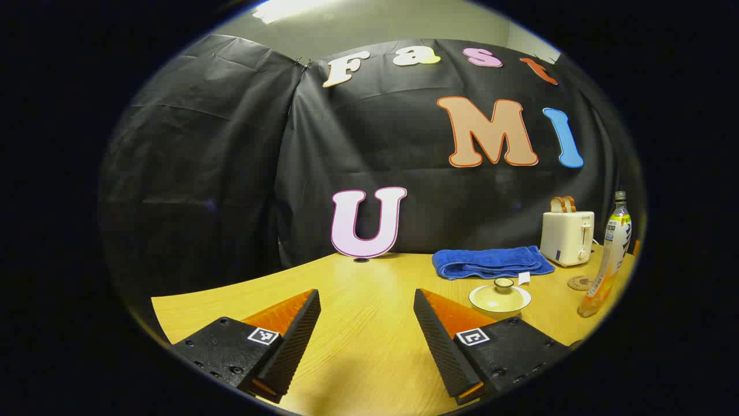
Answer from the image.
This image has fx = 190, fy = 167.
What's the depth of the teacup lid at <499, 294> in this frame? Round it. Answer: 18cm.
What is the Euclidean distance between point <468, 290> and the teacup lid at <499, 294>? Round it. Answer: 17cm.
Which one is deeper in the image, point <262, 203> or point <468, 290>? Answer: Point <262, 203>.
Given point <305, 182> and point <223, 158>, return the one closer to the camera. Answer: Point <223, 158>.
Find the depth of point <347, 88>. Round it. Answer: 76cm.
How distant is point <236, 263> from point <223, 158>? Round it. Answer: 52cm.
